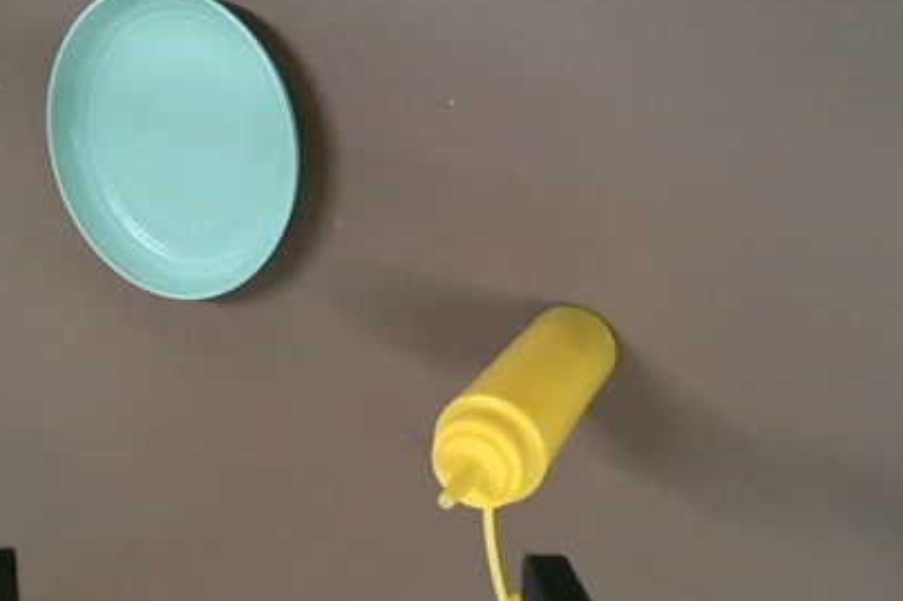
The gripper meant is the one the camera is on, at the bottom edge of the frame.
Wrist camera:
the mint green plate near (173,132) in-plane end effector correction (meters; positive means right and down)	(-0.089, -0.094)
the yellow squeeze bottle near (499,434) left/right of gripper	right
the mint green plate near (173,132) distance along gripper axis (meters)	0.407
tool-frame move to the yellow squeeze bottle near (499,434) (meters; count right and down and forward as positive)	(0.077, 0.028, 0.169)
